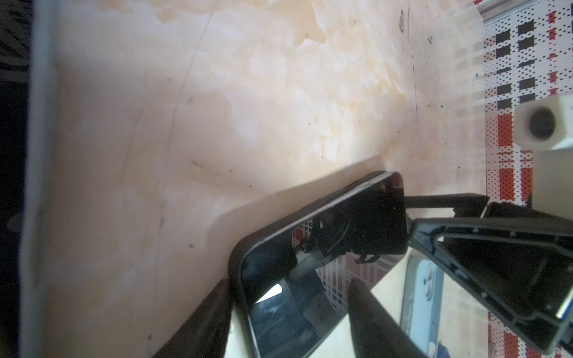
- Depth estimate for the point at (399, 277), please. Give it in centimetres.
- It's about 20.1 centimetres away.
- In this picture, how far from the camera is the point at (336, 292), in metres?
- The depth is 0.124 metres.
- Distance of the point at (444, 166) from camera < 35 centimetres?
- Yes.
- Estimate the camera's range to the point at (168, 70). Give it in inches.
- The camera is 3.3 inches from the point at (168, 70).
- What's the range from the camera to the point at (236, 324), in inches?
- The camera is 4.0 inches from the point at (236, 324).
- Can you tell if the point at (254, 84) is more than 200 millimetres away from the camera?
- No.
